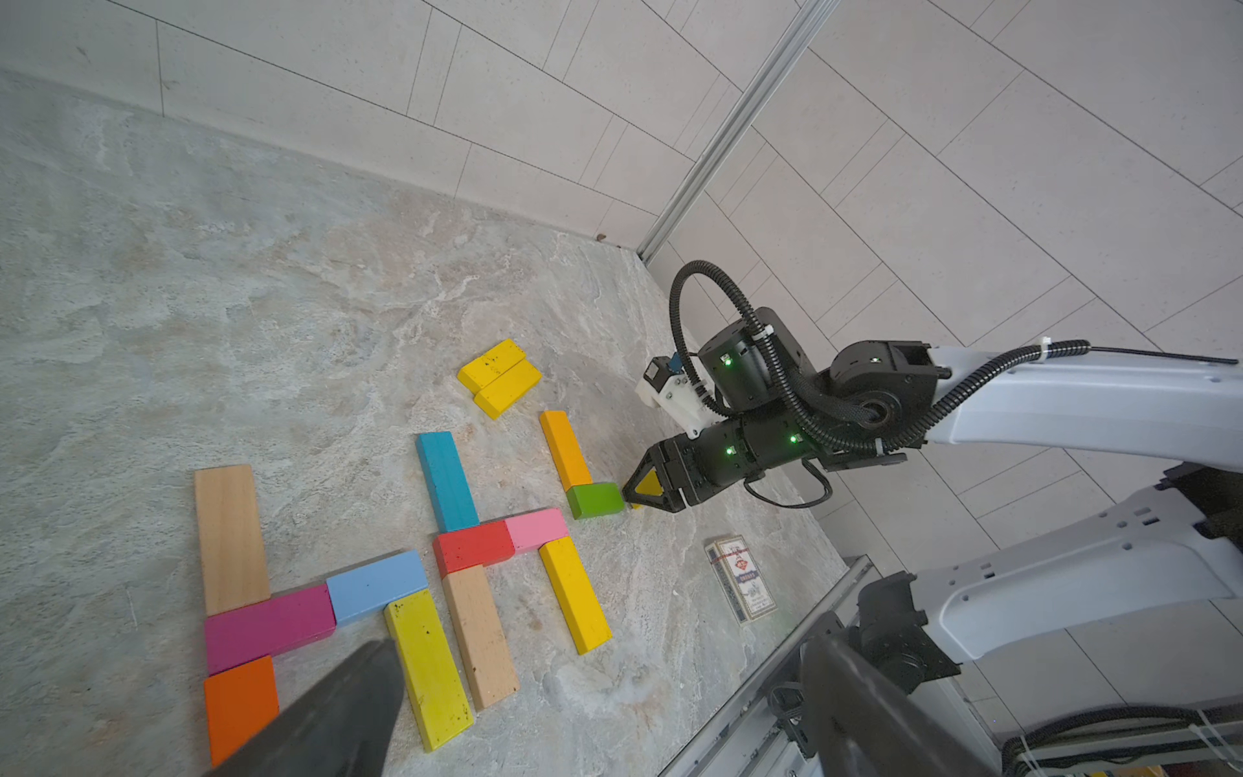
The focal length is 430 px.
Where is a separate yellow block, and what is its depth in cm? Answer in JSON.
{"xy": [502, 392], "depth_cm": 46.2}
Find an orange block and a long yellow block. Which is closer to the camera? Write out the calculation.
Orange block: at (243, 705), depth ≈ 22.9 cm
Long yellow block: at (559, 432), depth ≈ 48.0 cm
Compare the depths: 22.9 < 48.0
Answer: orange block
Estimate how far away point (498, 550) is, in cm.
36.2
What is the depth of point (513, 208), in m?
0.751
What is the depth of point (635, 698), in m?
0.371
